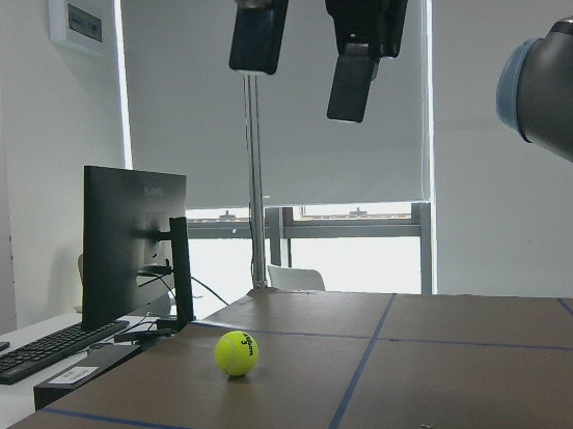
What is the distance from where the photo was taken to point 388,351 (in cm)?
83.3

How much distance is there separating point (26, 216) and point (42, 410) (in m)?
1.73

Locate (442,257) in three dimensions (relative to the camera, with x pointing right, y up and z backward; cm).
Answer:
(77.4, -21.3, -235.9)

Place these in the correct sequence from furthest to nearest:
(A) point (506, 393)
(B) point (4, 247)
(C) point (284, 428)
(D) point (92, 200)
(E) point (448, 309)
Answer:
1. (B) point (4, 247)
2. (E) point (448, 309)
3. (D) point (92, 200)
4. (A) point (506, 393)
5. (C) point (284, 428)

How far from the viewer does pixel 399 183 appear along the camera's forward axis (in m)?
2.48

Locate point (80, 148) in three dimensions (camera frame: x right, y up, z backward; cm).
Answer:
(-105.1, 33.6, -250.4)

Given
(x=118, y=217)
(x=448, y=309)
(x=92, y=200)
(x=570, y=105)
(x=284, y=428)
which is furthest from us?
(x=448, y=309)

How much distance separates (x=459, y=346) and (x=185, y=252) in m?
0.65

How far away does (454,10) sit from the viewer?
7.520ft

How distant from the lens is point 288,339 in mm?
921

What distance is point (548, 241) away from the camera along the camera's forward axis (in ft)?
7.23

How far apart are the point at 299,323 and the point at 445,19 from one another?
6.203 feet

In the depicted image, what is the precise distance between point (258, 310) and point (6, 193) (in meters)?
1.47

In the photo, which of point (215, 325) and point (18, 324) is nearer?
point (215, 325)

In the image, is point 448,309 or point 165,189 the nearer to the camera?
point 448,309

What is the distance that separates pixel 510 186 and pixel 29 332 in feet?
6.71

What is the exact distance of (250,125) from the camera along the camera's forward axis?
4.565 ft

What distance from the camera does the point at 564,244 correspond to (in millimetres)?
2184

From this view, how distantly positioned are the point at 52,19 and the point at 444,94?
6.246ft

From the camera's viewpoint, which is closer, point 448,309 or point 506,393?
point 506,393

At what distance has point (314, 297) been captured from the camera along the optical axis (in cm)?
125.6

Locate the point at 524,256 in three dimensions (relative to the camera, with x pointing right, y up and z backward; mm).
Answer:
(1126, -199, -2237)

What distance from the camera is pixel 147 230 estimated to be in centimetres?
115.1
